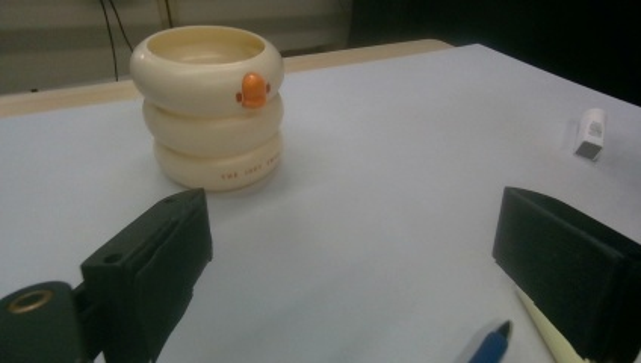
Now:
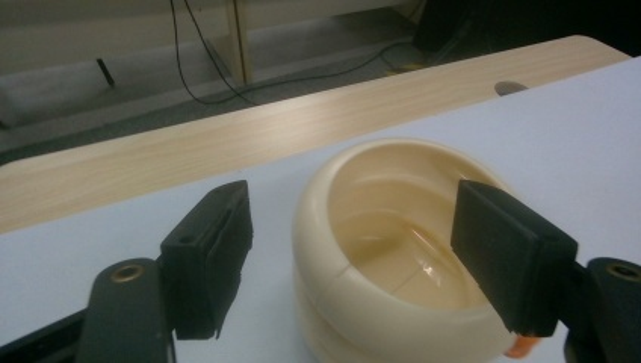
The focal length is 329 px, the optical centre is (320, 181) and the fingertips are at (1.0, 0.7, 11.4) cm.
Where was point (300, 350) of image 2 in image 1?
[158, 180]
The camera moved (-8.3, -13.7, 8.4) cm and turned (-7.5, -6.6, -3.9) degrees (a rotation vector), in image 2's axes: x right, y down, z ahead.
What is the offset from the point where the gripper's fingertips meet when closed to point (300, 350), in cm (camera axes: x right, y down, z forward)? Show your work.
Same point in image 1: (158, 180)
Lens distortion: small
Without the rotation = (158, 180) rotated by (7.5, 6.6, 3.9) degrees = (203, 128)
Parallax in y = 128 − 350 = -222 px
Pixels from centre = 128 − 181 = -53 px
Depth = (focal length × move down − pixels from centre × move ahead) ÷ parallax = (329 × (-13.7) − (-53) × 8.4) ÷ (-222) = (-4507.3 − (-445.2)) ÷ (-222) = -4062.1 ÷ (-222) = 18.3 cm
Right of the camera = (x − centre x) × depth ÷ focal length = (300 − 320) × 18.3 ÷ 329 = -1.1 cm
Down from the camera = (y − centre y) × depth ÷ focal length = (350 − 181) × 18.3 ÷ 329 = 9.4 cm
From the fingertips = (right, down, depth) − fingertips = (-1.1, 9.4, 18.3) − (1.0, 0.7, 11.4) = (-2.1, 8.7, 6.9) cm
Would the fingertips close on that exact spot? no
